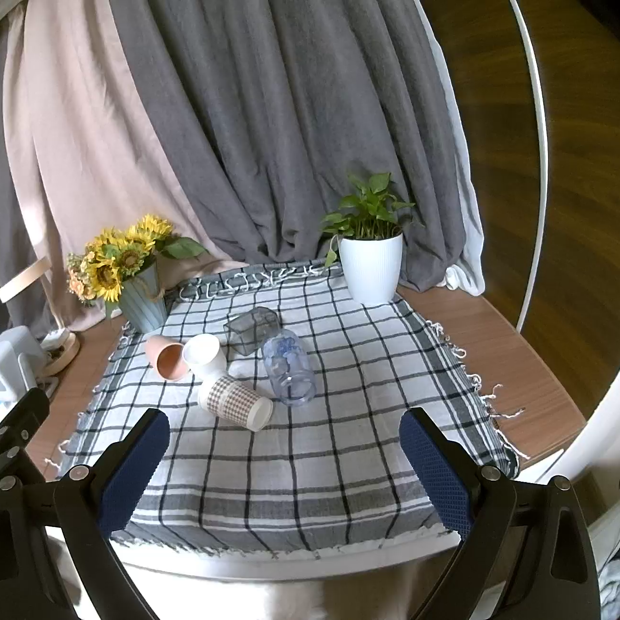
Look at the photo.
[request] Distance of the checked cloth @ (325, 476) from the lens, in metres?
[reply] Roughly 0.32 metres.
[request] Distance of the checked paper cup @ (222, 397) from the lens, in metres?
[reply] It's about 0.39 metres away.
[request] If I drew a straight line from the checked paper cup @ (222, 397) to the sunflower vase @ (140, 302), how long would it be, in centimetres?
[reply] Around 38 centimetres, point to point.
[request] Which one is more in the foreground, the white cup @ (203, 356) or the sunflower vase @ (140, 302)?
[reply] The white cup, I think.
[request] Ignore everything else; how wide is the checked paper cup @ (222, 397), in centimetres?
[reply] 5 centimetres wide.
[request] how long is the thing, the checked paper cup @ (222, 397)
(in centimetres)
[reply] Around 11 centimetres long.
